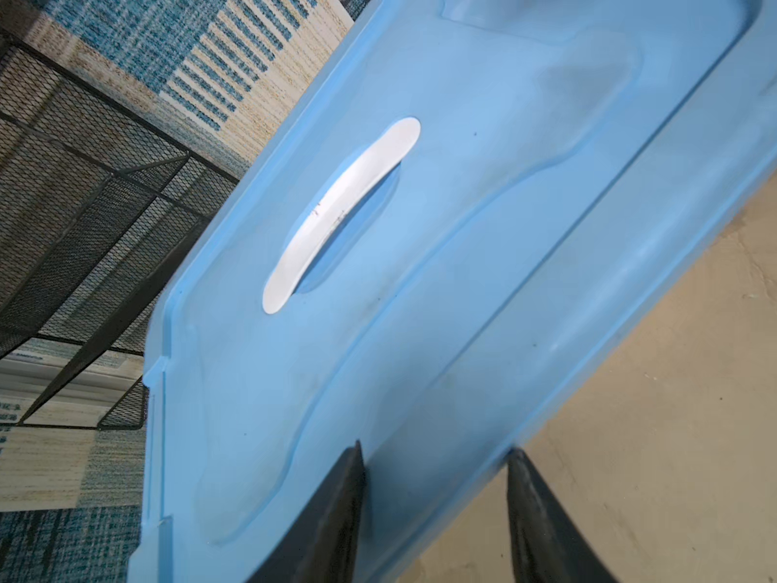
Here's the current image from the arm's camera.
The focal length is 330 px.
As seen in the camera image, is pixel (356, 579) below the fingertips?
yes
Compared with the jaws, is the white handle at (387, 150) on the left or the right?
left
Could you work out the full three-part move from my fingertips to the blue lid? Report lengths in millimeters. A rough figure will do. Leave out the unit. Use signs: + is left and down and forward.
-54, -84, +50
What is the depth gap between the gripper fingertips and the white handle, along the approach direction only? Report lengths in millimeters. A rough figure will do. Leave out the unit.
116
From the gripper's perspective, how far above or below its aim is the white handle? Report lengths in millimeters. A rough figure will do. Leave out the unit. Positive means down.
-69
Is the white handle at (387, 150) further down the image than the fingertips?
no
